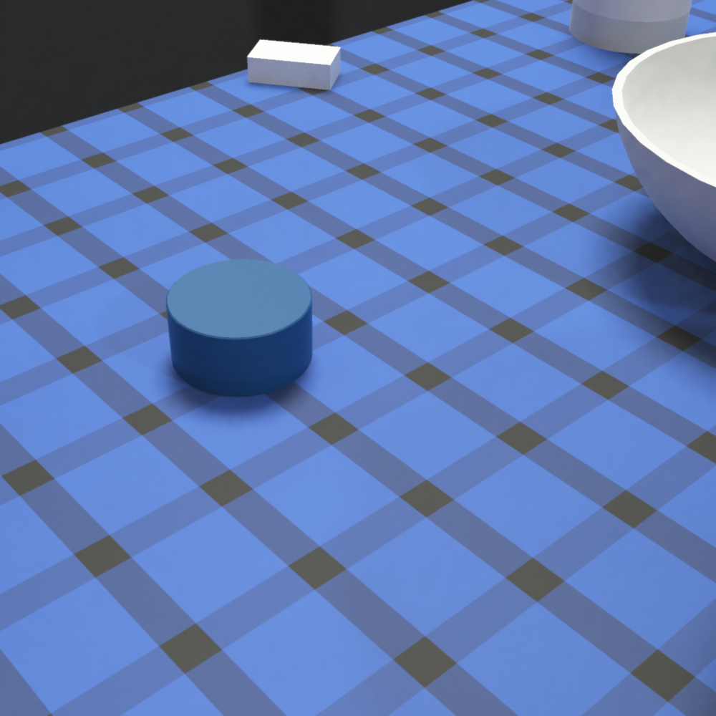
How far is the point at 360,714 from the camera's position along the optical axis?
0.23 m

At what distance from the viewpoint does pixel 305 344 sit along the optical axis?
1.032ft

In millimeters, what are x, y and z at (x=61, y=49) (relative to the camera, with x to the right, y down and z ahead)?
(-172, -178, 649)

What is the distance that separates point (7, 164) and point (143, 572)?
0.22m

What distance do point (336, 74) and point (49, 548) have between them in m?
0.29

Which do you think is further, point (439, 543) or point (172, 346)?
point (172, 346)

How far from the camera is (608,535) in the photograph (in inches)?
10.63

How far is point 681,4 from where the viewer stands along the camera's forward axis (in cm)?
51.7

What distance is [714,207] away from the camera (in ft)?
1.04

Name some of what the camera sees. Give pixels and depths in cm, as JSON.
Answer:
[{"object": "block", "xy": [293, 64], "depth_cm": 47.9}]

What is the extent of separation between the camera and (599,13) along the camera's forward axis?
0.52 m

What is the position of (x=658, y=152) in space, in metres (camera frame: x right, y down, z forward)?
(0.088, -0.060, 0.327)

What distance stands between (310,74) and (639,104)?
155 mm

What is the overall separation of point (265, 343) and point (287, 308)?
14 mm

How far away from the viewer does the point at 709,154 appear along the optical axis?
1.333ft

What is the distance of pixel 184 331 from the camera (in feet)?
0.99

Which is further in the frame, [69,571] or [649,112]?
[649,112]

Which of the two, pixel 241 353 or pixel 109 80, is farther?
pixel 109 80
